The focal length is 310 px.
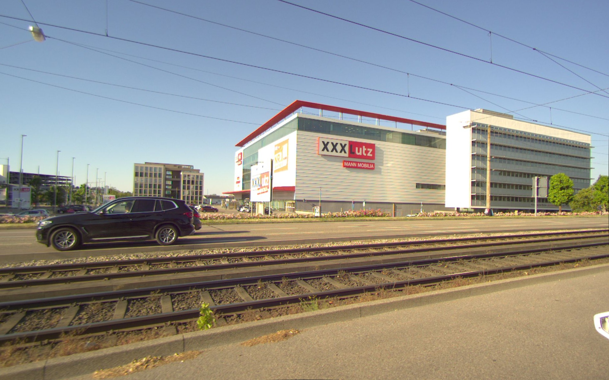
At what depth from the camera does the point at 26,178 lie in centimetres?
7356

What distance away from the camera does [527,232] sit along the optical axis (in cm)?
1600

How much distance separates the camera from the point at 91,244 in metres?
9.89

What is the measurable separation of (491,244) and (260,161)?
27250 millimetres

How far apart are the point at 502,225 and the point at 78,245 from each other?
2175 cm

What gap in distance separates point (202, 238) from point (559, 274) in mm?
10307

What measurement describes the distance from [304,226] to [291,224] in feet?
4.42

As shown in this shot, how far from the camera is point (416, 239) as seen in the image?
12616 mm

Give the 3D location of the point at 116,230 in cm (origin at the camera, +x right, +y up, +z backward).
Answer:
(-620, -120, -1019)

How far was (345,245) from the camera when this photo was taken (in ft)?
36.3

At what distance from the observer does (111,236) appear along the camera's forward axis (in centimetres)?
1013

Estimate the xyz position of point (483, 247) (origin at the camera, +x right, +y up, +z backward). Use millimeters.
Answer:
(6016, -1813, -10647)

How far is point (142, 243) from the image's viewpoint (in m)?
9.44

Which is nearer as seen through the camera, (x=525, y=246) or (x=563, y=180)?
(x=525, y=246)

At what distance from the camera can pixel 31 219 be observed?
2012 cm

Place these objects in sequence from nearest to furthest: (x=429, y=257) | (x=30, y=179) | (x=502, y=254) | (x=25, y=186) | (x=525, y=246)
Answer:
1. (x=429, y=257)
2. (x=502, y=254)
3. (x=525, y=246)
4. (x=25, y=186)
5. (x=30, y=179)

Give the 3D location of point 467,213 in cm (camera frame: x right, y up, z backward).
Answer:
(1986, -253, -3856)

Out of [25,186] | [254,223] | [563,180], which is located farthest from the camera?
[25,186]

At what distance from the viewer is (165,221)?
10809 millimetres

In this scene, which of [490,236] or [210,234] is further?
[490,236]

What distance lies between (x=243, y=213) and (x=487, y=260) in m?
24.4

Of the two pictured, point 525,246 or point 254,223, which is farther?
point 254,223

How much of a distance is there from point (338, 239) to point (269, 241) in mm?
2816
